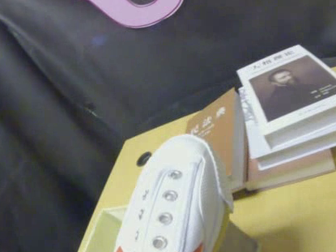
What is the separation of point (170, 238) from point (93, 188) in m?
0.801

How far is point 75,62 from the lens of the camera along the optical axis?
2.882 feet

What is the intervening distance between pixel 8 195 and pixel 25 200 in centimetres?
5.8

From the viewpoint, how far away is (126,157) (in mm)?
795

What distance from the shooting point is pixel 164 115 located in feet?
3.008

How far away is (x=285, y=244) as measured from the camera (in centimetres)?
32.0

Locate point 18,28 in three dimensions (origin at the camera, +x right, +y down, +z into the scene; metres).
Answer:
(-0.548, -0.450, 0.824)

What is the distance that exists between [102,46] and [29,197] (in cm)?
59.2

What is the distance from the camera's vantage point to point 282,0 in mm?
640

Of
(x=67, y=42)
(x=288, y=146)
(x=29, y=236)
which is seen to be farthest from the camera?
(x=67, y=42)

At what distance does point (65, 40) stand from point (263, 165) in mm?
791

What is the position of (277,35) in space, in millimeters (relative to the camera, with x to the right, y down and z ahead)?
(308, -322, 697)

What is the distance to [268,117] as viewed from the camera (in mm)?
393

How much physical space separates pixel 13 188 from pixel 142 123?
0.508m

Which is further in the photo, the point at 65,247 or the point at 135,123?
the point at 135,123

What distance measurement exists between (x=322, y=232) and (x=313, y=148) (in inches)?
5.71

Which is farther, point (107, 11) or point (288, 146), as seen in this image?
point (107, 11)

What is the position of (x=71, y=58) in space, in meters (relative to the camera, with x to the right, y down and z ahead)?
(-0.335, -0.285, 0.875)

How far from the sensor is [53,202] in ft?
2.465

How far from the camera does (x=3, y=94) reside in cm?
76.1

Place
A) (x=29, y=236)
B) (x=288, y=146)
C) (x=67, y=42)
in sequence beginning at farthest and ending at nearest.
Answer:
(x=67, y=42) > (x=29, y=236) > (x=288, y=146)

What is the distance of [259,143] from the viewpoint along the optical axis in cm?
40.7

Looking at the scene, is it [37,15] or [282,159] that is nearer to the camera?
[282,159]
